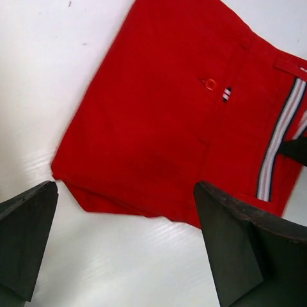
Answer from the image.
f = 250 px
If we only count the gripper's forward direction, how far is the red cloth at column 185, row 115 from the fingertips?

5.6 in

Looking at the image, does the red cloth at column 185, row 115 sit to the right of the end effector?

yes

